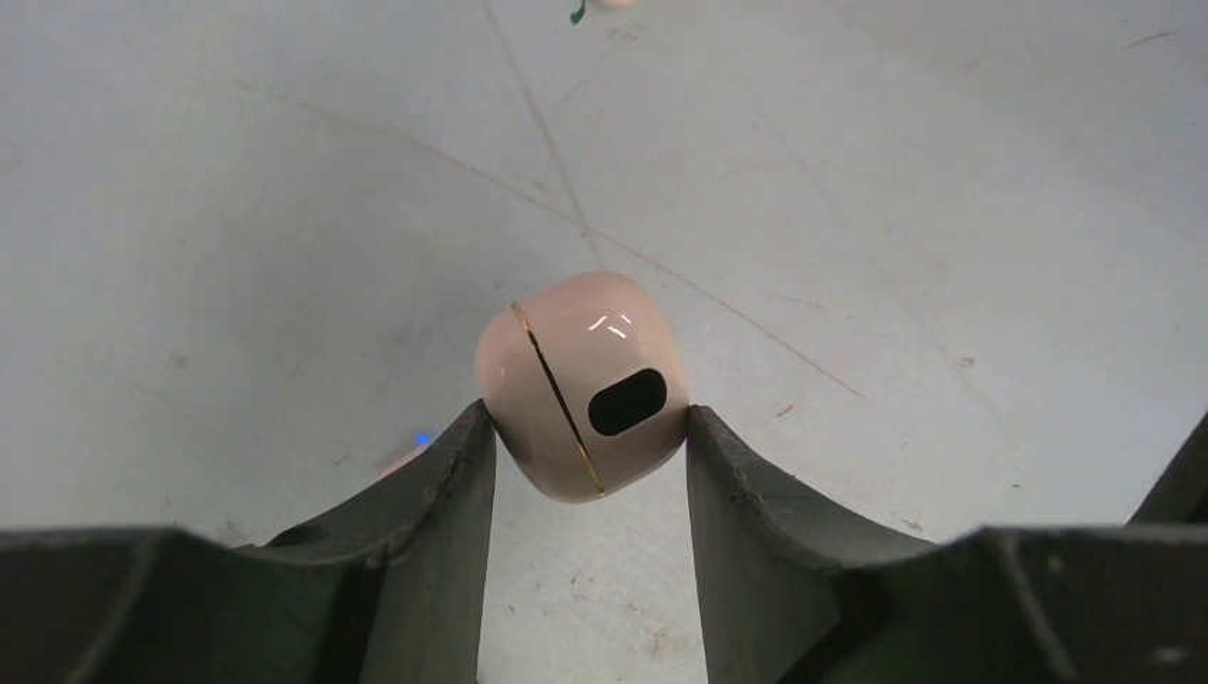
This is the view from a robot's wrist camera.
- What's the actual width across the beige-pink charging case? In centimeters, please.
- About 4.3 centimetres, judging by the image.
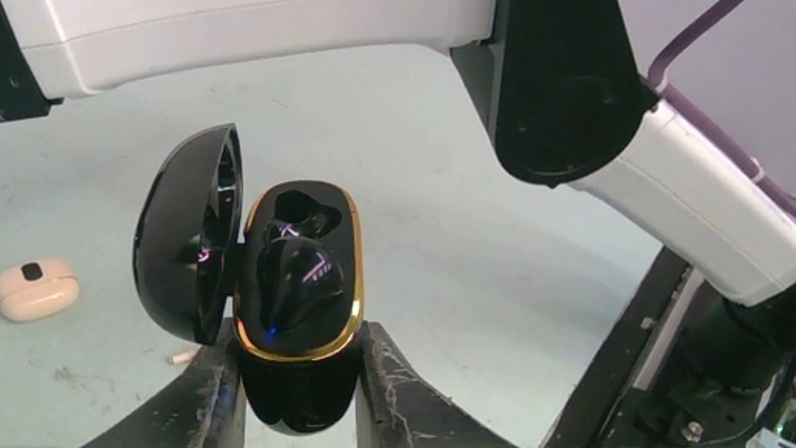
- What's the actual width across the black earbud at (x=297, y=271)? In centimeters, please.
- About 1.5 centimetres, judging by the image.
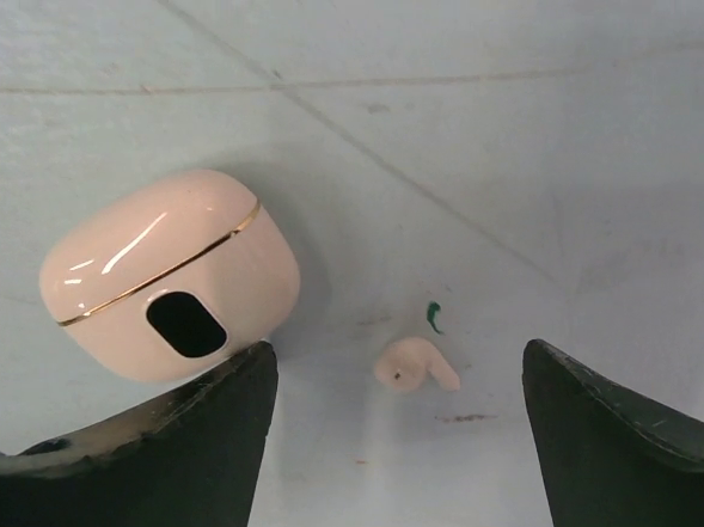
- What's the actual width across the beige-pink earbud at (x=412, y=357)? In centimeters, please.
- About 1.5 centimetres, judging by the image.
